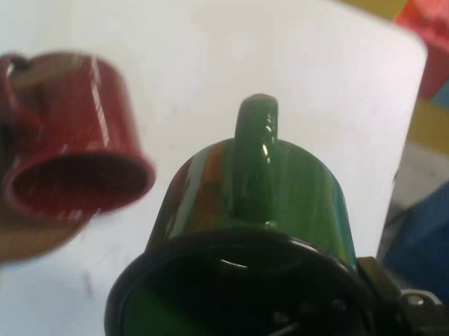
How far apart are the red mug @ 79,167 and the green mug @ 251,235 in real space, point to point (cm)?
I'd say 31.0 cm.
How much distance separates the camera from the red mug @ 79,167 (cm)?
I'd estimate 40.9 cm.
Compute the real length of the red mug @ 79,167. I need it in cm.
My estimate is 13.2 cm.
